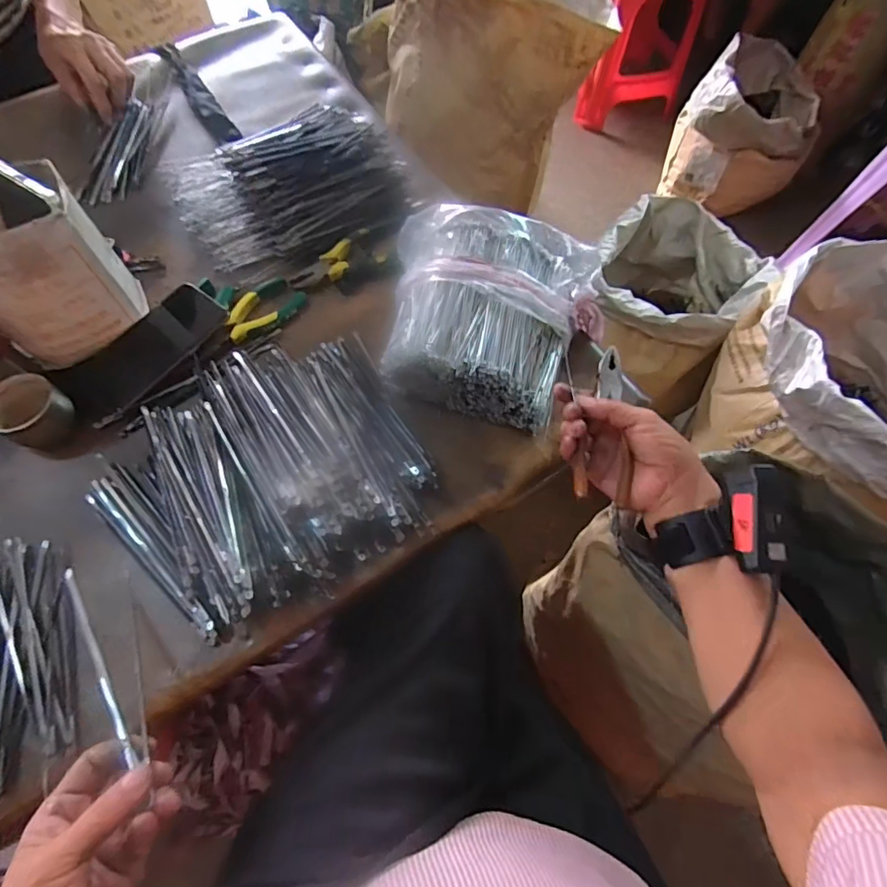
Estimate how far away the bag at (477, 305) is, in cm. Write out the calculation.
Edges: (510, 212), (449, 409)
Actual span ≈ 21.0 cm
Apparent span = √((510 - 449)² + (409 - 212)²) = 206 px
Focal length ≈ 510 px
Depth = focal length · actual span / apparent span = 510 · 21.0 / 206 = 52.0 cm
